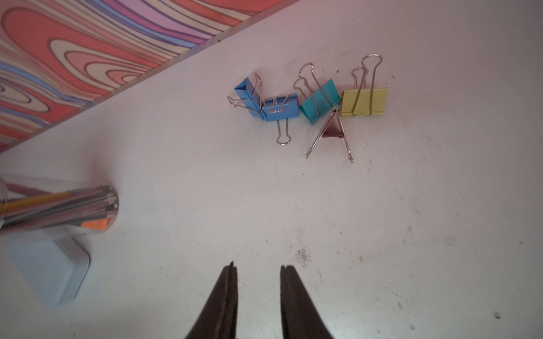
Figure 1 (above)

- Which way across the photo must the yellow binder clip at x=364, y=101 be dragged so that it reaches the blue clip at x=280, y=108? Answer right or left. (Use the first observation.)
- left
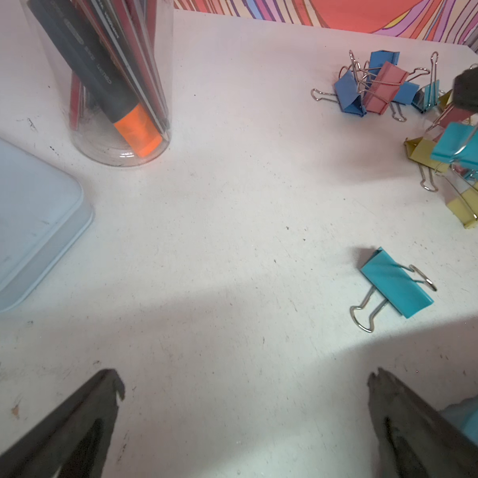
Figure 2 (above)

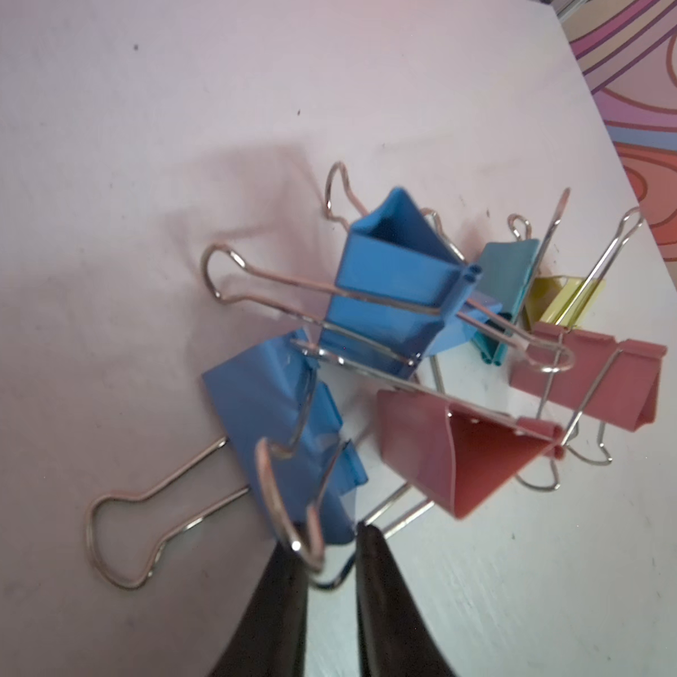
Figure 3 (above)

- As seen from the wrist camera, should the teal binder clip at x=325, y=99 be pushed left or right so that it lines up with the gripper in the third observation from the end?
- left
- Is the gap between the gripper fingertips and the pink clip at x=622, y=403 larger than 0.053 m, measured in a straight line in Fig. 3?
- yes
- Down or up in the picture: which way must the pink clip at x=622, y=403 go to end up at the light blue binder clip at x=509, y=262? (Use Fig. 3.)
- up
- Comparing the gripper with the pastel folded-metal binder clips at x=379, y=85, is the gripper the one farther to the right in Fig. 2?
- no
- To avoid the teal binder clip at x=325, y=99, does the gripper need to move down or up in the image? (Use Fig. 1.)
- down
